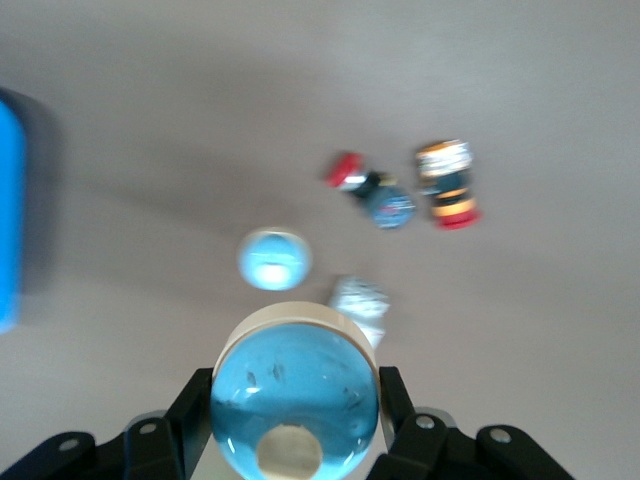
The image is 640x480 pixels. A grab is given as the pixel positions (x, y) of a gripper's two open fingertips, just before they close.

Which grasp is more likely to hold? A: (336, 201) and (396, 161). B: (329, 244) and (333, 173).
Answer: A

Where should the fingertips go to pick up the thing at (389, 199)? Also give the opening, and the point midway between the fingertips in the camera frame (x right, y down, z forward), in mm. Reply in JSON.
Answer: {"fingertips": [[352, 211], [390, 165]], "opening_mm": 57, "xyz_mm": [46, -50, 369]}

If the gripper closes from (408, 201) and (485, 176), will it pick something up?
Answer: No

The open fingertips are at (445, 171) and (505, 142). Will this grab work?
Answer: No

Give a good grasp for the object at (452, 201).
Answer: [[420, 194], [471, 175]]

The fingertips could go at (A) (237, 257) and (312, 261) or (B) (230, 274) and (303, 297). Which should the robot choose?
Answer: A

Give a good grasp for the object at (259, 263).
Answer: [[237, 245], [313, 267]]

